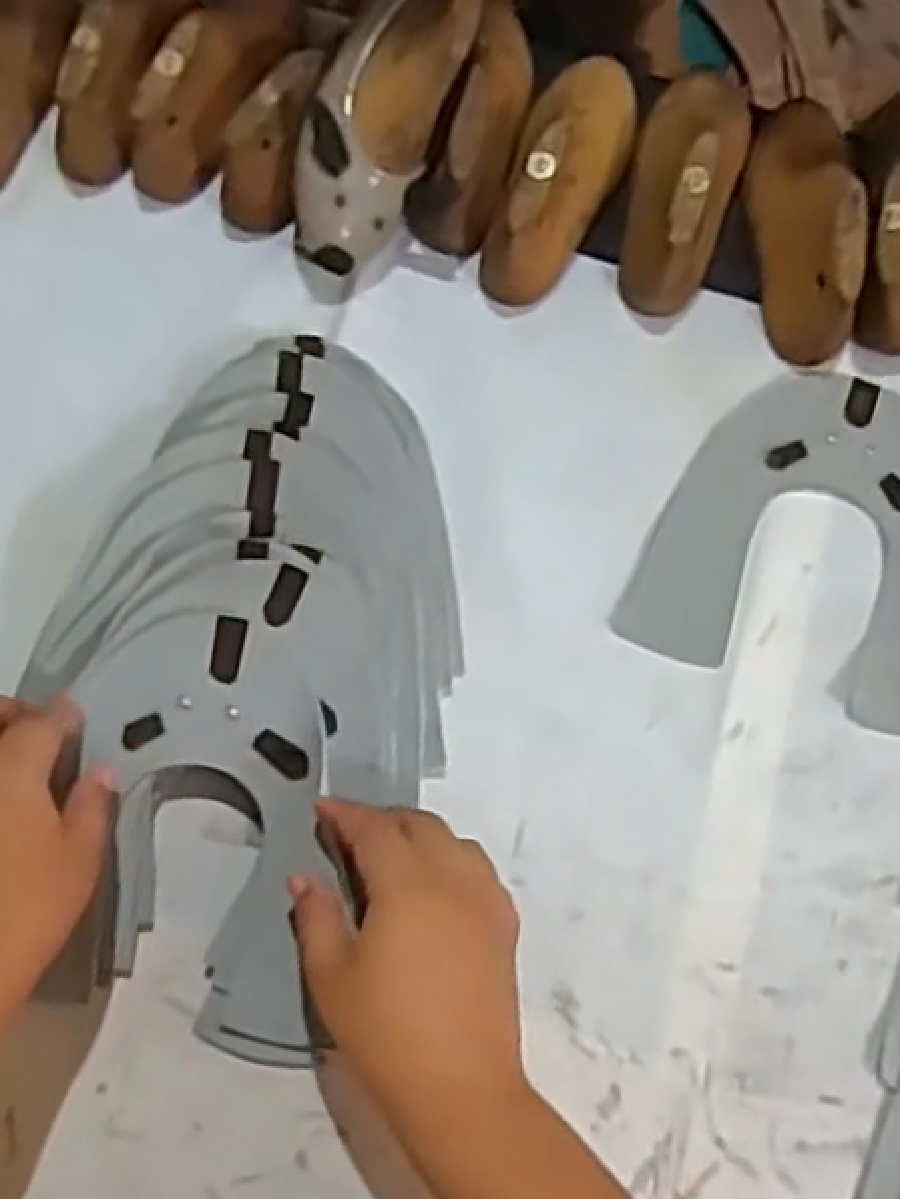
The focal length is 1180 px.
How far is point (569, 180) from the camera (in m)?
0.53
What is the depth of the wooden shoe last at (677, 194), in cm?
56.2
